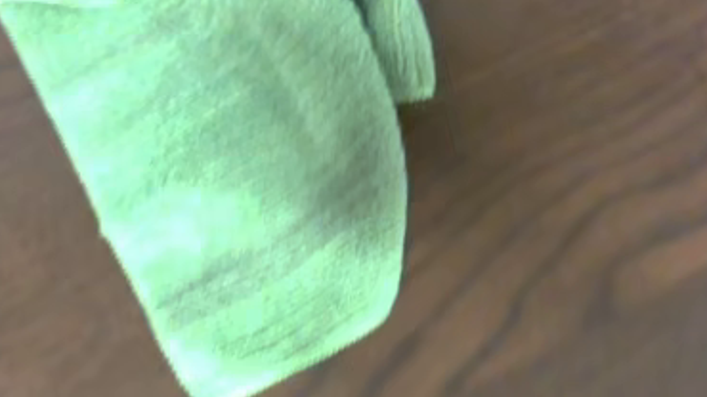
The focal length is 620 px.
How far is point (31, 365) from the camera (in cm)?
27.2
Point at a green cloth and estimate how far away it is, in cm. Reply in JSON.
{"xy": [218, 33], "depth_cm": 28.8}
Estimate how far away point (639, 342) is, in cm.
25.2
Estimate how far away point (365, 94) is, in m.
0.252
